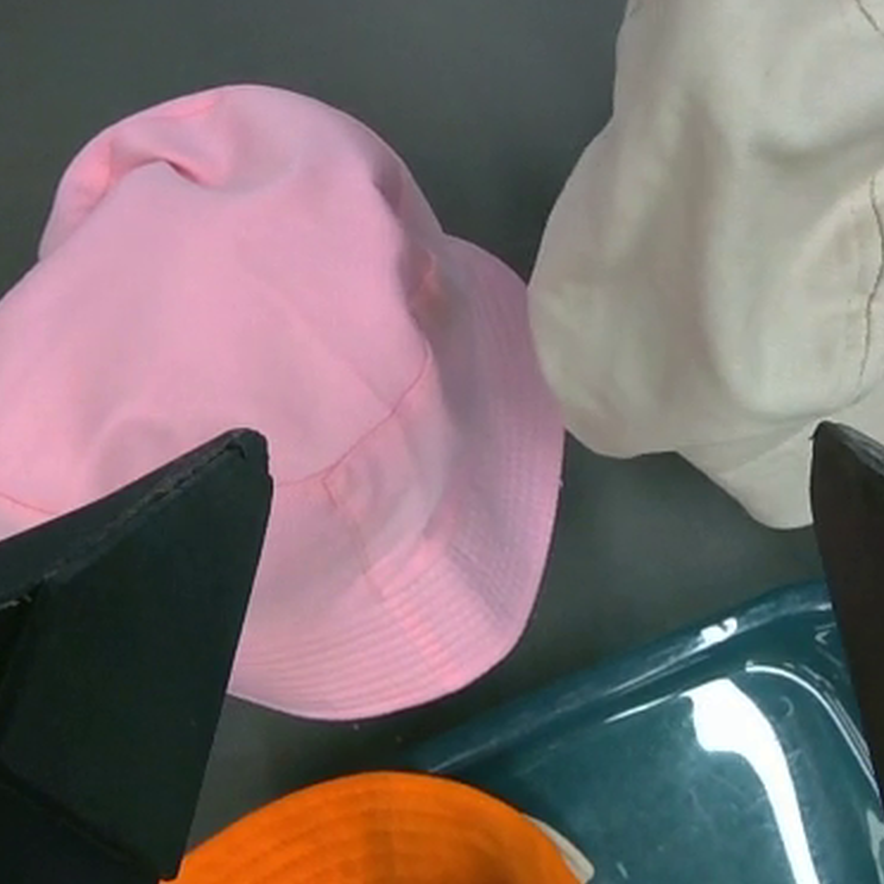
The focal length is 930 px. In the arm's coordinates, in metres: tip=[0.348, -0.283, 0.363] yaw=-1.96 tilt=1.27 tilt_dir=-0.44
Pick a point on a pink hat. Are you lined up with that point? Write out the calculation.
Pink hat: at (231, 374)
Spot straight below the gripper: (455, 593)
Offset right in the picture ≈ -0.067 m
Offset up in the picture ≈ 0.042 m
Picture right, in the arm's axes = (cos(yaw), sin(yaw)) = (cos(-1.96), sin(-1.96)) = (-0.379, -0.925)
Picture up, in the arm's axes = (-sin(yaw), cos(yaw)) = (0.925, -0.379)
Move = offset right × picture right + offset up × picture up = -0.067 × (-0.379, -0.925) + 0.042 × (0.925, -0.379) = (0.064, 0.046) m
Goal = tip + move = (0.348, -0.283) + (0.064, 0.046) = (0.412, -0.237) m
Distance to move = √(0.064² + 0.046²) = 0.079 m
Lined up (within 0.02 m)? 0.079 ≥ 0.02, so no
